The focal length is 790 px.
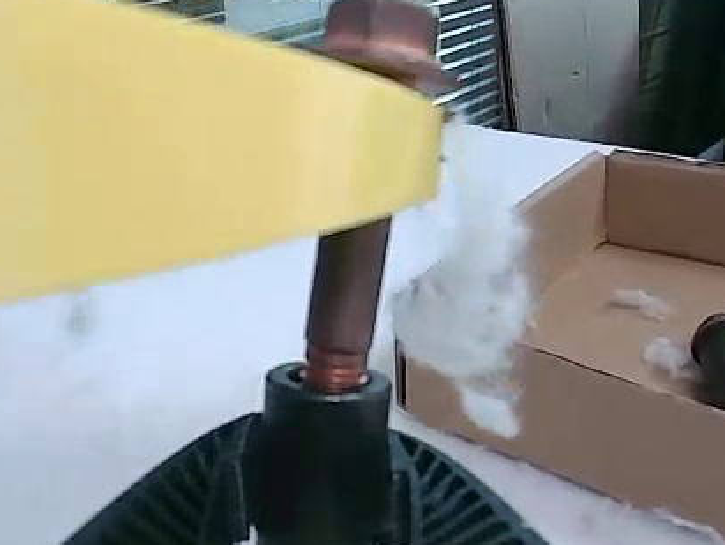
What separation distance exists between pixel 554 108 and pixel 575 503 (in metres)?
1.178

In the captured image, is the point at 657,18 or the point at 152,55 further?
the point at 657,18

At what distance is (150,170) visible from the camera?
6.7 cm

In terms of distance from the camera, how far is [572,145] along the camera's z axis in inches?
19.40

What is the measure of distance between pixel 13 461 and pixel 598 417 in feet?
0.587

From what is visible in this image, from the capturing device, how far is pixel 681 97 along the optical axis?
5.663 feet

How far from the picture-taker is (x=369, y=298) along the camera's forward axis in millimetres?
119

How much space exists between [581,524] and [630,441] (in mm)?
26

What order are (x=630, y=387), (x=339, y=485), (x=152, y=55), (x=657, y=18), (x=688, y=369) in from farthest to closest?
(x=657, y=18) → (x=688, y=369) → (x=630, y=387) → (x=339, y=485) → (x=152, y=55)

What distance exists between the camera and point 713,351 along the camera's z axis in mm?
249

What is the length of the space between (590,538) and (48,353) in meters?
0.212

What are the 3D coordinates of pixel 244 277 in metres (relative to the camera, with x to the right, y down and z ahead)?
(-0.053, 0.002, 0.357)

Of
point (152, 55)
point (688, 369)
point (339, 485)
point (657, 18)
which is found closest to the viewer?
point (152, 55)

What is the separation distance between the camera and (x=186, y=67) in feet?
0.222

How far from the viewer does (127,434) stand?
258 mm

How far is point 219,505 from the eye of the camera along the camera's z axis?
0.349ft

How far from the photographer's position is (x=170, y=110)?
0.067 meters

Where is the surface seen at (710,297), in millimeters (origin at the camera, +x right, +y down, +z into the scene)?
(133, 10, 309)

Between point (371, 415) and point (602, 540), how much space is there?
0.117 meters

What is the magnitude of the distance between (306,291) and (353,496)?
22.9 centimetres

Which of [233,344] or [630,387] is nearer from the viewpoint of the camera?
[630,387]

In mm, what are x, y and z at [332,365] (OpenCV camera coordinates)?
(-4, 14, 117)

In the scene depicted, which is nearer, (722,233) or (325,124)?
(325,124)
